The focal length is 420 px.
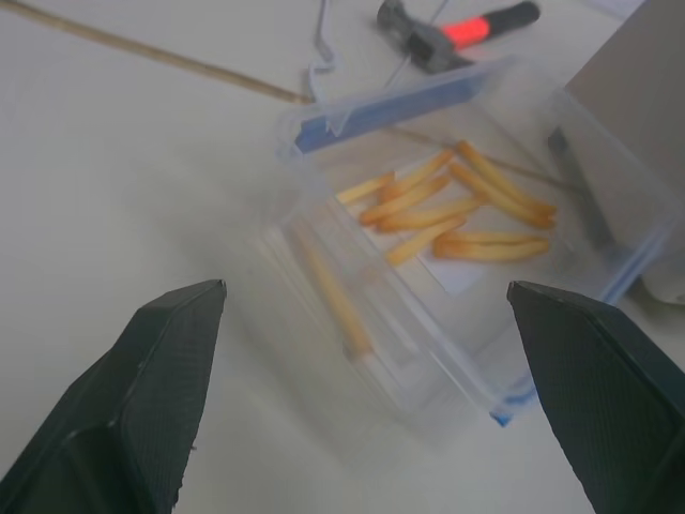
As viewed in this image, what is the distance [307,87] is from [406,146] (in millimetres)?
69

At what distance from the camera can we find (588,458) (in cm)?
7.2

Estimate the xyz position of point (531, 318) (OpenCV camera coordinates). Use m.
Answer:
(0.042, 0.013, 0.093)

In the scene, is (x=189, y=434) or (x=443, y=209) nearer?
(x=189, y=434)

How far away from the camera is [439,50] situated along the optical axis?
12.31 inches

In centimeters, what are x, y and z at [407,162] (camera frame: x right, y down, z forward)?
(3.8, -5.8, 25.2)

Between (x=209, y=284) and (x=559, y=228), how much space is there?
238 millimetres

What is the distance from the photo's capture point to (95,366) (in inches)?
2.45

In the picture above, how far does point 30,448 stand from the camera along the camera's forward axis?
5.4cm

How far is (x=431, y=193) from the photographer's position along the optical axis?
0.243 metres

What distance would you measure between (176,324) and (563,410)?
0.240ft

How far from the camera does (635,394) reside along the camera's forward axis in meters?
0.061

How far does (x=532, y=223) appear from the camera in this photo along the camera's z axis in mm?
257

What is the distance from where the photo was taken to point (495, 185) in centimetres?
25.9

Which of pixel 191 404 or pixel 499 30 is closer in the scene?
pixel 191 404

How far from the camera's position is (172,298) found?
80mm

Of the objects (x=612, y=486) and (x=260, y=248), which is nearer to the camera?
(x=612, y=486)

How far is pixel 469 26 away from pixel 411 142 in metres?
0.147

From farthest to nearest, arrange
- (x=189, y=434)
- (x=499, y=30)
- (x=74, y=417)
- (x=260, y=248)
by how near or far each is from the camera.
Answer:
(x=499, y=30) > (x=260, y=248) > (x=189, y=434) > (x=74, y=417)

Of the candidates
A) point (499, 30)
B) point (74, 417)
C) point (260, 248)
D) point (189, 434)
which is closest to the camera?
point (74, 417)

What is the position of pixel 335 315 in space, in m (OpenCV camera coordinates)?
(-0.003, 0.026, 0.192)

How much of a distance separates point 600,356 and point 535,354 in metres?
0.023
